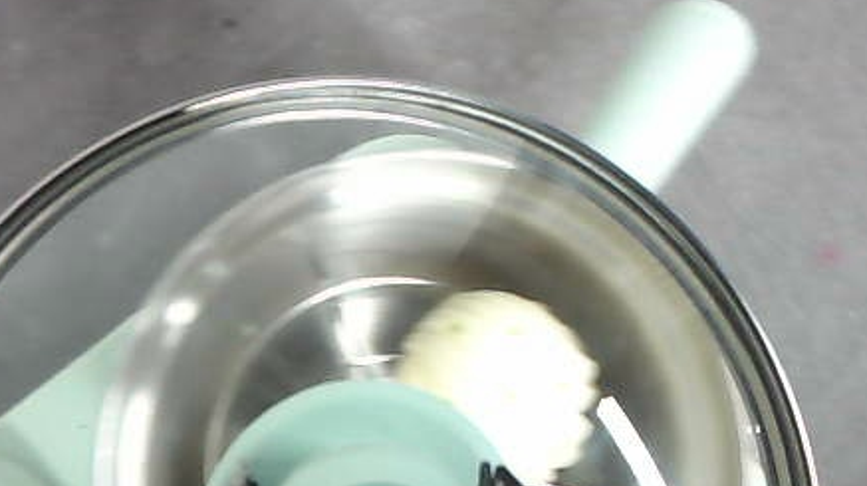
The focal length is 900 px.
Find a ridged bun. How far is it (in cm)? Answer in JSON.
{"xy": [508, 379], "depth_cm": 17.8}
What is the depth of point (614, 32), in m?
0.395
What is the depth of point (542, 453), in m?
0.173
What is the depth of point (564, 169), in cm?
16.1
